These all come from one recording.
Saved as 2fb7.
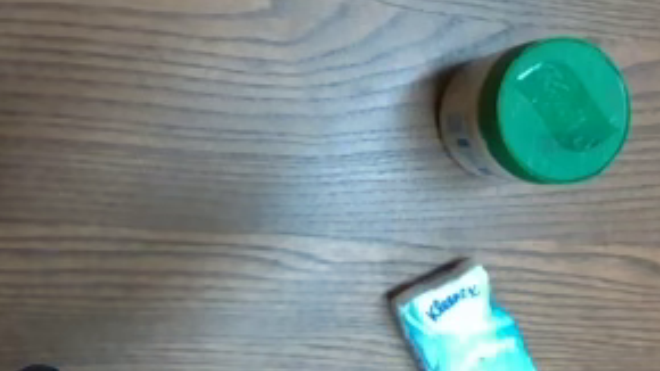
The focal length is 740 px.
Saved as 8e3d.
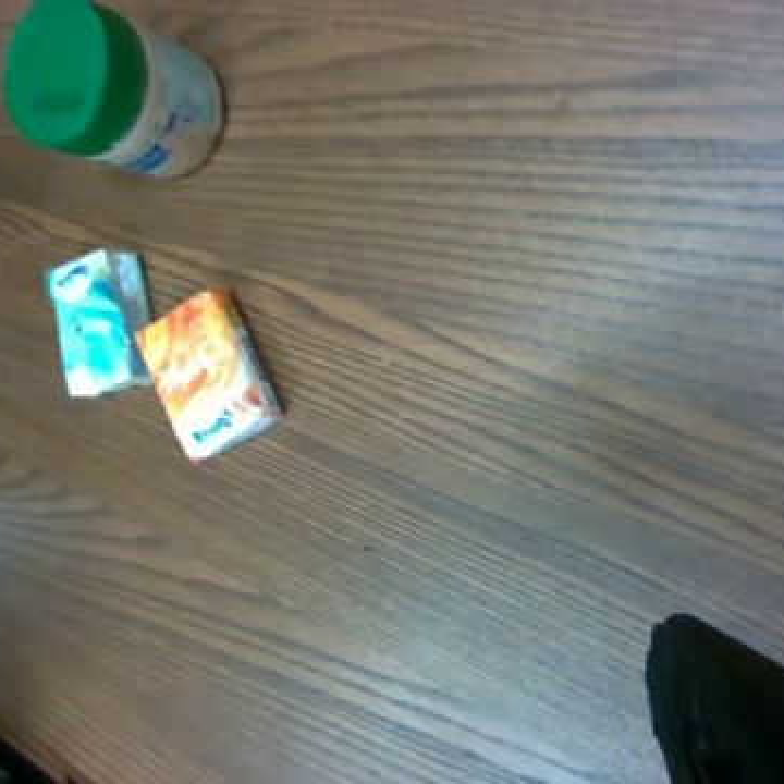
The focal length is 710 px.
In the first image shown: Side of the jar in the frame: right.
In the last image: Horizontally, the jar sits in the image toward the left.
